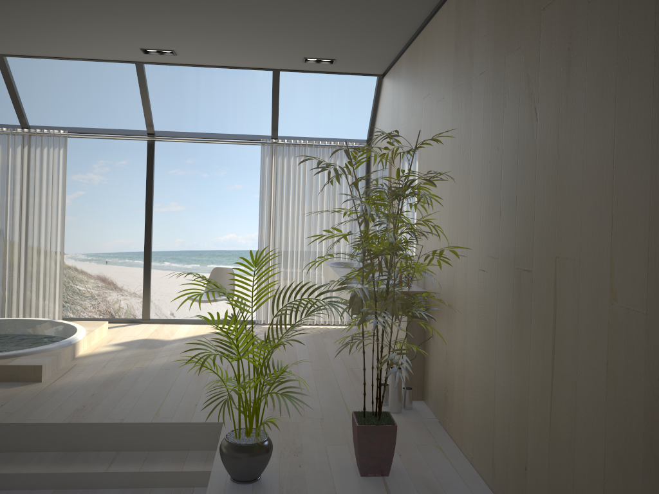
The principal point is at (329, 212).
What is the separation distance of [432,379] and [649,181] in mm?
2483

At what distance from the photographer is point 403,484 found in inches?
109

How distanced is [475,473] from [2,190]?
5542 mm

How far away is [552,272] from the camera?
221cm

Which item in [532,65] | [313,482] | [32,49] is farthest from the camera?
[32,49]

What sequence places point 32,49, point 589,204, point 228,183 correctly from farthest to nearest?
point 228,183 → point 32,49 → point 589,204

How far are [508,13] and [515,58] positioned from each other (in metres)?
0.26

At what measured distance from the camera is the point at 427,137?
162 inches

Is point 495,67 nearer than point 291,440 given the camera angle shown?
Yes

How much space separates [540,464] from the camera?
226 centimetres

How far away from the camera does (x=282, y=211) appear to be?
6.38 meters

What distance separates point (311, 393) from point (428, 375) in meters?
0.86

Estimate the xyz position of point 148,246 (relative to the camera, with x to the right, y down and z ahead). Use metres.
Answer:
(-2.02, 0.37, 6.37)

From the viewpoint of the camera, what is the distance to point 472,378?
3054mm

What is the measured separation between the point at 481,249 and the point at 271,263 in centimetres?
376

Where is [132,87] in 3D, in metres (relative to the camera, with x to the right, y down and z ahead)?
(-5.48, -3.51, 15.89)

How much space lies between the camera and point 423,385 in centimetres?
401

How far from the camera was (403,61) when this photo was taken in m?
4.98

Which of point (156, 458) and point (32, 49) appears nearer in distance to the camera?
point (156, 458)

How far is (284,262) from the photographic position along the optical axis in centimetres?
643

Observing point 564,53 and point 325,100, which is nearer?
point 564,53

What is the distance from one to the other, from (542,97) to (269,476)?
2176 millimetres

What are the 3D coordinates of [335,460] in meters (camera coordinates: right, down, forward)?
(0.03, 1.31, 3.01)
